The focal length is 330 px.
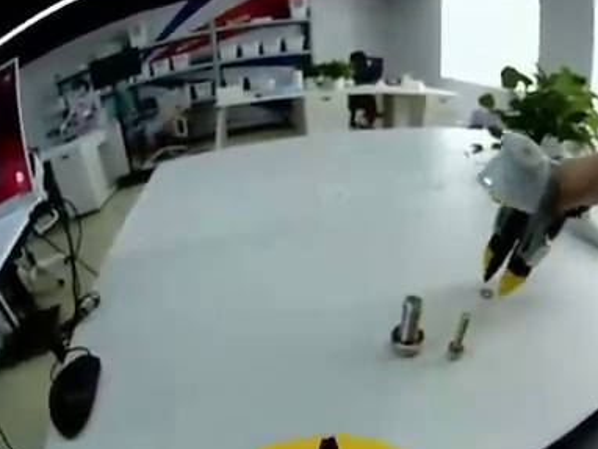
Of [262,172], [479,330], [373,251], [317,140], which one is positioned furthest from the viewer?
[317,140]

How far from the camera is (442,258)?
0.467m

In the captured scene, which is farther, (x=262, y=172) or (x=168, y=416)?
(x=262, y=172)

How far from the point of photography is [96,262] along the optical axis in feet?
7.162

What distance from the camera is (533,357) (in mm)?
285

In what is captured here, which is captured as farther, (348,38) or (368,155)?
(348,38)

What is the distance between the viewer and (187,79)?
4.981 metres

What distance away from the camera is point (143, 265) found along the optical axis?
0.534 metres

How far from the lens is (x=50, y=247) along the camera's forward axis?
2478 mm

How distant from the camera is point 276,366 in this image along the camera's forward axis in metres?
0.324

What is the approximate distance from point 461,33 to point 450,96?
1002 millimetres

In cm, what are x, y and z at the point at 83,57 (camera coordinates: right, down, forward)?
(-376.0, -315.9, 440.7)

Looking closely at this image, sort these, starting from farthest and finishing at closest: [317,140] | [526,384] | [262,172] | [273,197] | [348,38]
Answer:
[348,38]
[317,140]
[262,172]
[273,197]
[526,384]

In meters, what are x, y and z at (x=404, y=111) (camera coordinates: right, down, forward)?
(1.189, -1.355, 3.595)

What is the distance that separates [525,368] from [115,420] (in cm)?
45.4

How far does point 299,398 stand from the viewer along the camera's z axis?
287mm

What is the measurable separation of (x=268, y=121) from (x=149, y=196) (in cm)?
445.6

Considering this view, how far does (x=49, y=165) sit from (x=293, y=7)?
420.7 centimetres

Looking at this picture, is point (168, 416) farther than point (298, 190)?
No

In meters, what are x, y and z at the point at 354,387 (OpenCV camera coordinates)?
(0.054, 0.157, 0.292)

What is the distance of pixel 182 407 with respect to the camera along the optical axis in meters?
0.285

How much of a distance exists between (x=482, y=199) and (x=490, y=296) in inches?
13.51

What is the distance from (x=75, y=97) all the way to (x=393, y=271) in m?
5.581
